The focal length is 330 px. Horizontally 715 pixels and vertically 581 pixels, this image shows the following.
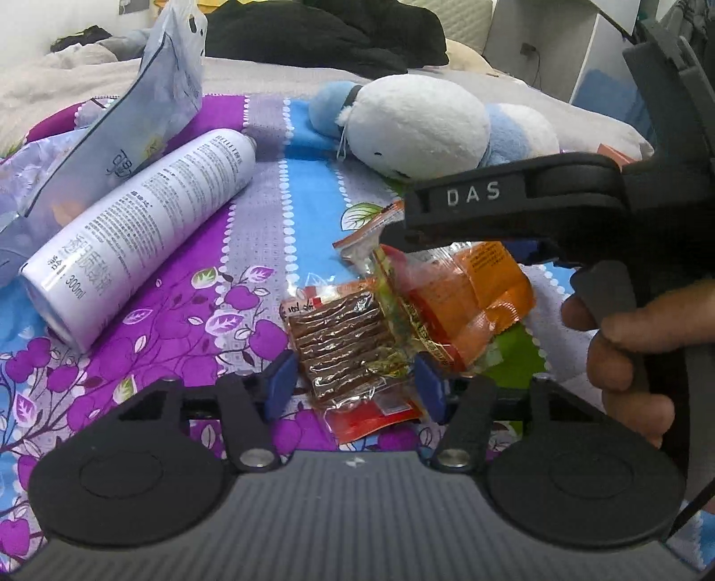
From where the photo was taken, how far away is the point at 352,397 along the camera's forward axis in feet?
0.474

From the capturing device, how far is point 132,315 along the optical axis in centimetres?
15.7

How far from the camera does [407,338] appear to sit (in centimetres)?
16.7

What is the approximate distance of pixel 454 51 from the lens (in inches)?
34.76

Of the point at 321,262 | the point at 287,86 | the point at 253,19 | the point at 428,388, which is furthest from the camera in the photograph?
the point at 253,19

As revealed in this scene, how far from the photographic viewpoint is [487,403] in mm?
83

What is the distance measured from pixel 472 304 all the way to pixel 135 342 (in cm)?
18.4

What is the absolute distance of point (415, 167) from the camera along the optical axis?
0.272 meters

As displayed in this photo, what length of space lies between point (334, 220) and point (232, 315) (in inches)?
4.39

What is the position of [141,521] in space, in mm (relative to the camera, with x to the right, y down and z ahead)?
(-35, 39, 35)

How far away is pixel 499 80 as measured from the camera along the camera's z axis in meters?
0.743

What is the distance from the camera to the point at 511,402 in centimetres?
8.8

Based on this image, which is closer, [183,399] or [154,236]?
[183,399]

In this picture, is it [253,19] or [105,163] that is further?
[253,19]

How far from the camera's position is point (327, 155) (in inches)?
12.35

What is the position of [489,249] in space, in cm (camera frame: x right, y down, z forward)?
(8.1, -1.9, 19.3)

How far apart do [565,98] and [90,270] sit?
7.217 feet

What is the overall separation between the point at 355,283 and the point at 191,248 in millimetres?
113

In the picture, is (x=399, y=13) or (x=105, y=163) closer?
(x=105, y=163)

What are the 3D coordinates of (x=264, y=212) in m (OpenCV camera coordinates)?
(-0.070, -0.052, 0.243)

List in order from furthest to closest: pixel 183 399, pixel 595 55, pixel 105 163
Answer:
pixel 595 55 → pixel 105 163 → pixel 183 399

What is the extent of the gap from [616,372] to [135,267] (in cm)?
23.3

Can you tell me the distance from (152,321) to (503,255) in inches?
8.23
